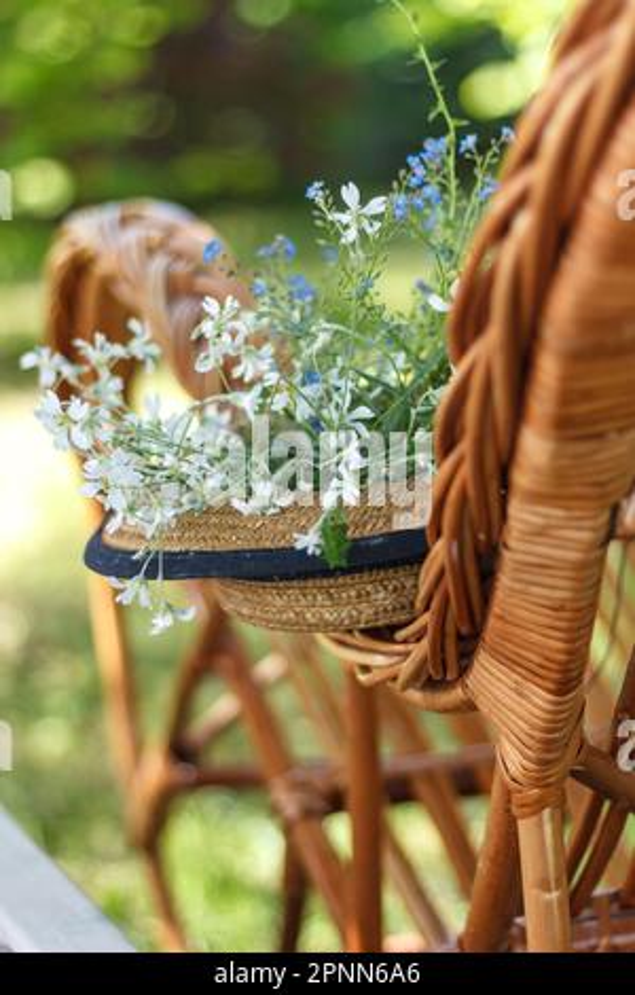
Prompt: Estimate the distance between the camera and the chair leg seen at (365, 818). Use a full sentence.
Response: From where the picture was taken, the chair leg seen at (365, 818) is about 2.2 m away.

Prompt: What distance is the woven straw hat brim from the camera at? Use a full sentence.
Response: The camera sees the woven straw hat brim at a depth of 1.7 m.

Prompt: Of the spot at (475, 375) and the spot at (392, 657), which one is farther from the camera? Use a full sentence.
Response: Seen from the camera, of the spot at (392, 657) and the spot at (475, 375) the further one is the spot at (392, 657).

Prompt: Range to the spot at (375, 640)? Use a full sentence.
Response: The range from the camera to the spot at (375, 640) is 1.7 m.

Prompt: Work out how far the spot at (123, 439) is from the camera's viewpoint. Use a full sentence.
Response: The spot at (123, 439) has a depth from the camera of 1.7 m.

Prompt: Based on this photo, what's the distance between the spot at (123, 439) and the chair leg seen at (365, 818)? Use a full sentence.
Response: A string stretched from the spot at (123, 439) to the chair leg seen at (365, 818) would measure 0.6 m.

